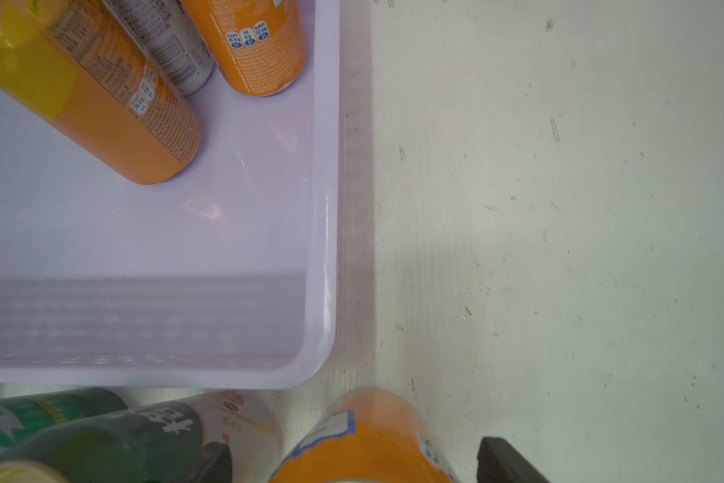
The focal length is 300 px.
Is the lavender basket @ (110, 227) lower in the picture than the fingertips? No
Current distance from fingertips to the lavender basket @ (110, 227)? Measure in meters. About 0.219 m
